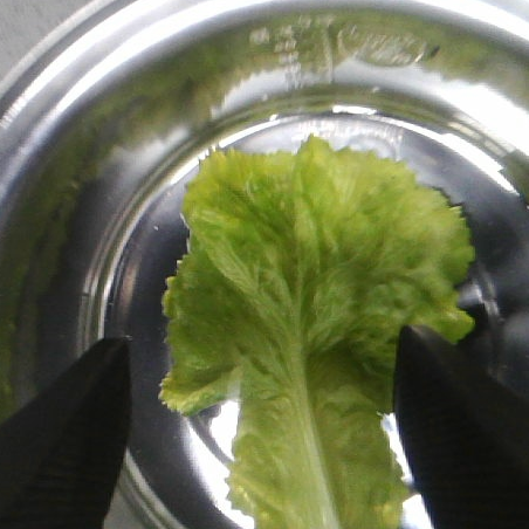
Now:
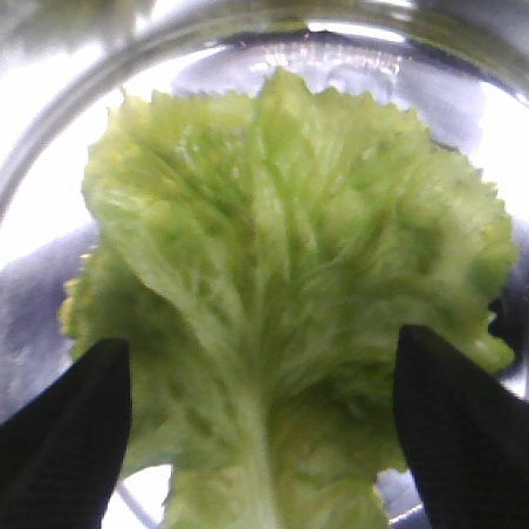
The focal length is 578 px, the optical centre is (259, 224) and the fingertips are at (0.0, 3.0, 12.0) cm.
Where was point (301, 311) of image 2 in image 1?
[327, 291]
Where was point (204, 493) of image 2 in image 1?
[263, 418]
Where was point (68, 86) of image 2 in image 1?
[168, 150]
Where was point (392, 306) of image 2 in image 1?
[389, 288]
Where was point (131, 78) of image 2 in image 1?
[210, 145]
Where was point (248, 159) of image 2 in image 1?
[291, 195]
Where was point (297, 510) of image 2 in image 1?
[328, 430]
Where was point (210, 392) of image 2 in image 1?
[266, 347]
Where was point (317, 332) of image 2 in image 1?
[338, 304]
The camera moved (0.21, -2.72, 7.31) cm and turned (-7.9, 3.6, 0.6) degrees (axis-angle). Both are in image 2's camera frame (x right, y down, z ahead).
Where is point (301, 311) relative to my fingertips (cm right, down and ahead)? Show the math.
In image 1: (327, 291)
Lens distortion: small
Without the rotation = (327, 291) rotated by (7.9, -3.6, -0.6) degrees = (290, 210)
Parallax in y = 210 - 311 = -101 px
Pixels from centre = 210 - 224 = -14 px
Depth = (focal length × move down - pixels from centre × move ahead) / parallax = (578 × (-2.72) - (-14) × 7.31) / (-101) = (-1572.16 - (-102.34)) / (-101) = -1469.82 / (-101) = 14.6 cm
Right of the camera = (x - centre x) × depth / focal length = (301 - 259) × 14.6 / 578 = 1.1 cm
Down from the camera = (y - centre y) × depth / focal length = (311 - 224) × 14.6 / 578 = 2.2 cm
Offset = (right, down, depth) - fingertips = (1.1, 2.2, 14.6) - (0.0, 3.0, 12.0) = (1.1, -0.8, 2.6) cm
Between the fingers? no
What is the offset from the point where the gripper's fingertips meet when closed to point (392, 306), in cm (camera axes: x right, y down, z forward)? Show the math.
In image 1: (389, 288)
Lens distortion: small
Without the rotation = (389, 288) rotated by (7.9, -3.6, -0.6) degrees = (351, 207)
Parallax in y = 207 - 306 = -99 px
Pixels from centre = 207 - 224 = -17 px
Depth = (focal length × move down - pixels from centre × move ahead) / parallax = (578 × (-2.72) - (-17) × 7.31) / (-99) = (-1572.16 - (-124.27)) / (-99) = -1447.89 / (-99) = 14.6 cm
Right of the camera = (x - centre x) × depth / focal length = (392 - 259) × 14.6 / 578 = 3.4 cm
Down from the camera = (y - centre y) × depth / focal length = (306 - 224) × 14.6 / 578 = 2.1 cm
Offset = (right, down, depth) - fingertips = (3.4, 2.1, 14.6) - (0.0, 3.0, 12.0) = (3.4, -0.9, 2.6) cm
Between the fingers? no
